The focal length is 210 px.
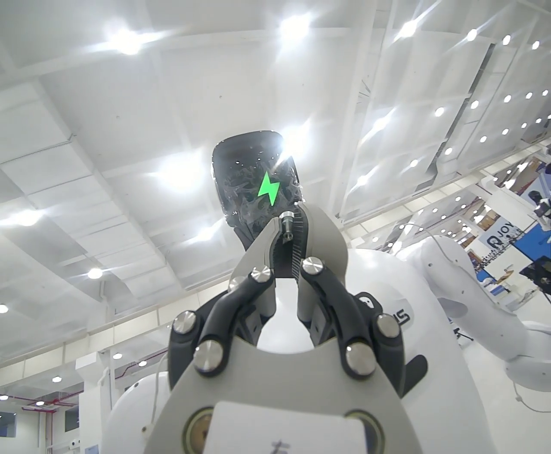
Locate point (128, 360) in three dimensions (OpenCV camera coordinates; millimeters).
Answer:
(-3208, 2958, 3934)

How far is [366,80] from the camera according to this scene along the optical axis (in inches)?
121.90

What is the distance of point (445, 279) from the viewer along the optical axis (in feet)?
1.105

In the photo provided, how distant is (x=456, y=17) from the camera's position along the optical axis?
8.942ft

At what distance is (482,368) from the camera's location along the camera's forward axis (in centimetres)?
236.5

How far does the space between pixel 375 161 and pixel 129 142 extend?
426.0 centimetres

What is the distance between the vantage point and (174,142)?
2.925 m

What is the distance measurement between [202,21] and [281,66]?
1.042 meters

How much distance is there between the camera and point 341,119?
3.349 meters

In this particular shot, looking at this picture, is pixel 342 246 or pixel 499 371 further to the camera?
pixel 499 371

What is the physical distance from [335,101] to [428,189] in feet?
11.954

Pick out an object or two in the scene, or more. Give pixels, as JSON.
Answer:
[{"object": "small metal bolt", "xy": [286, 220]}]

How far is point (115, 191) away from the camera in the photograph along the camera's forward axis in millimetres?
3041

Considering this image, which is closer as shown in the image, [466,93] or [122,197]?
[122,197]

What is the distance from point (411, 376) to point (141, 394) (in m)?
0.292

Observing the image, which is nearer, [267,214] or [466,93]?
[267,214]

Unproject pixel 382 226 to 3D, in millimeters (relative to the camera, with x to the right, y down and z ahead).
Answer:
(2385, 223, 4931)

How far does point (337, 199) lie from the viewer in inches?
179.60
